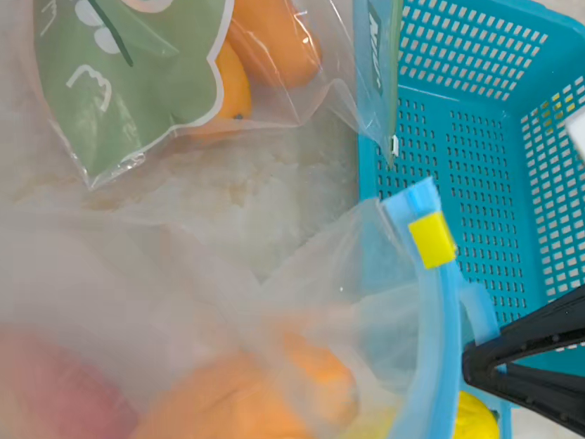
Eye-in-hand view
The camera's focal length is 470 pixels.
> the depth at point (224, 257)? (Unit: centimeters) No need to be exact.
~39 centimeters
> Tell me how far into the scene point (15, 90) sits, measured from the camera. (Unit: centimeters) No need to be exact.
~41 centimeters
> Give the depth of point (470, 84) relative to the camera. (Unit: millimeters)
~507 millimeters
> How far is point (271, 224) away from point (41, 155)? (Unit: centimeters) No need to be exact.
~17 centimeters
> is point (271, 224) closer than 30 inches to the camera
Yep
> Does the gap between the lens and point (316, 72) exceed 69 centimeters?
Nope
